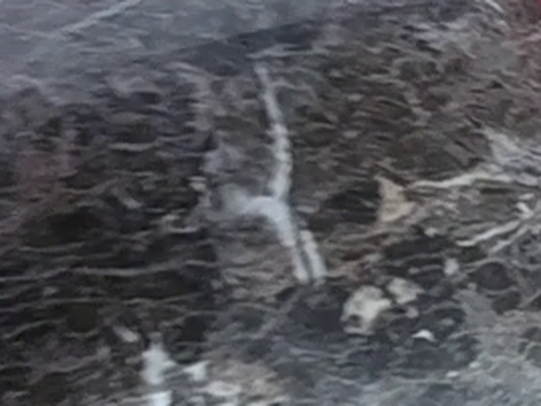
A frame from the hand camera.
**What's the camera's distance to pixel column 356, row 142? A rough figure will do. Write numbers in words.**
twenty-two centimetres

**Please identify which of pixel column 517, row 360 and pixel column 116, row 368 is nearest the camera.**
pixel column 116, row 368

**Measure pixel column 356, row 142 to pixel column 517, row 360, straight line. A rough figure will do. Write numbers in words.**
nine centimetres

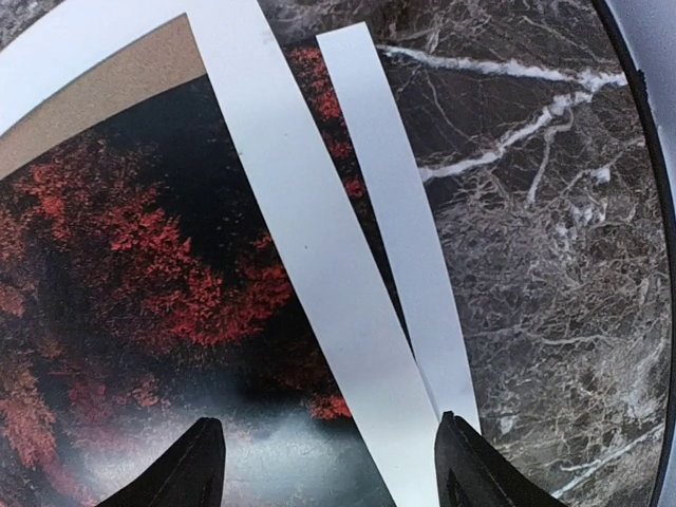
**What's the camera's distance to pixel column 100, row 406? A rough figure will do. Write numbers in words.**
eleven centimetres

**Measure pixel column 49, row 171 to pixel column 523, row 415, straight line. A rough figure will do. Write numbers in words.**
twenty-one centimetres

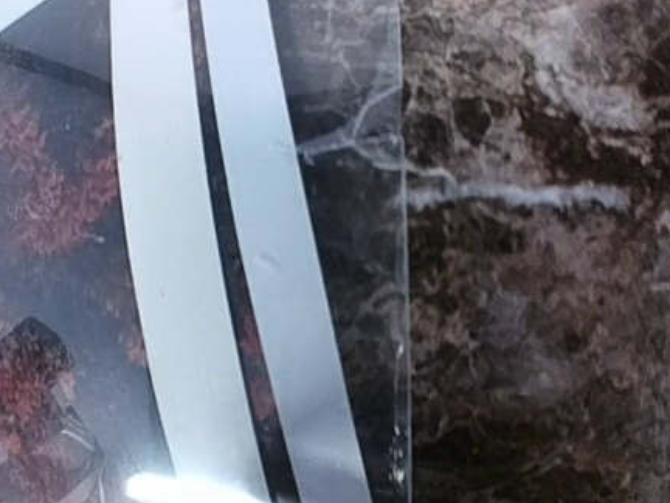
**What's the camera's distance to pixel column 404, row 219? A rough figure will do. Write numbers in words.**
eleven centimetres

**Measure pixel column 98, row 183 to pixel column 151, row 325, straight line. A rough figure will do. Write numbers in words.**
four centimetres

